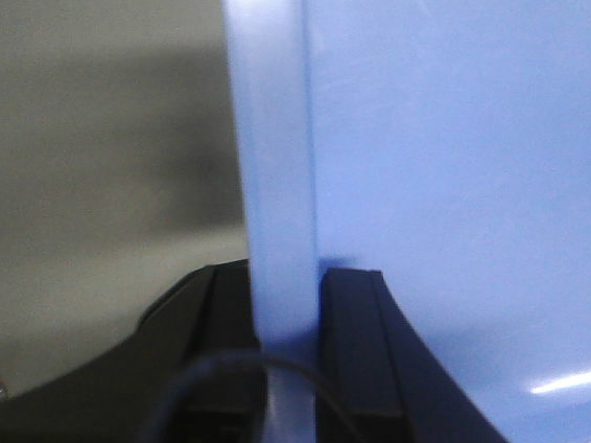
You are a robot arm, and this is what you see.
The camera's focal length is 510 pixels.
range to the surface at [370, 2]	4.7 inches.
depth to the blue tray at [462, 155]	5.5 inches.
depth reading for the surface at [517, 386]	7.1 inches.
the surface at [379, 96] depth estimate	5.1 inches.
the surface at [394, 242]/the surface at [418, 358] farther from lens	The surface at [394, 242].
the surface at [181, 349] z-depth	3.0 inches.
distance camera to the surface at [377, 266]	5.7 inches.
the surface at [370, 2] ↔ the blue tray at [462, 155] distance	1.9 inches.
